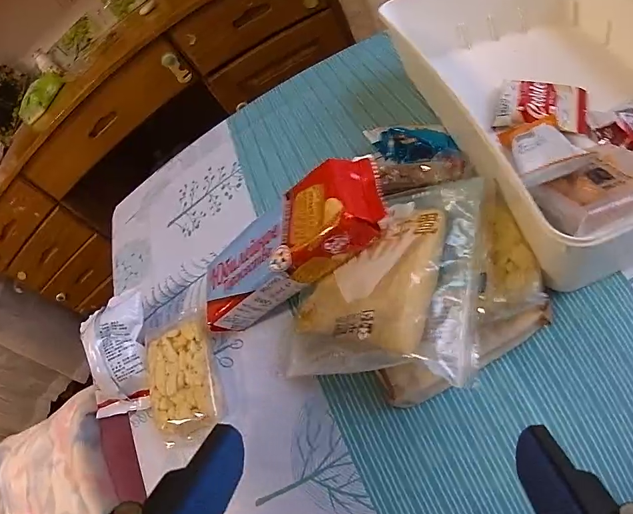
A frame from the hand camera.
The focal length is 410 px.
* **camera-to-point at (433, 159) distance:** 31.8 centimetres
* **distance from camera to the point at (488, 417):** 22.6 centimetres
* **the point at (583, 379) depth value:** 20.9 centimetres
